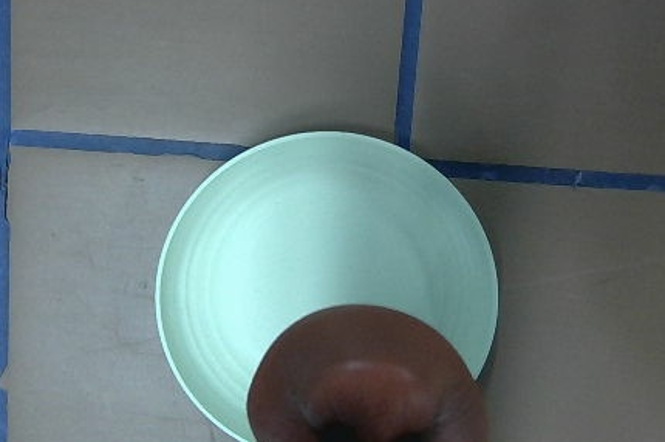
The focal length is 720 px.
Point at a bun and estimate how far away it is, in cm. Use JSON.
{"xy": [364, 410], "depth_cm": 15.8}
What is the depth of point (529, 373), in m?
0.453
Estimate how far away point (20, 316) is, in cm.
44.9
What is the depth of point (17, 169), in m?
0.435
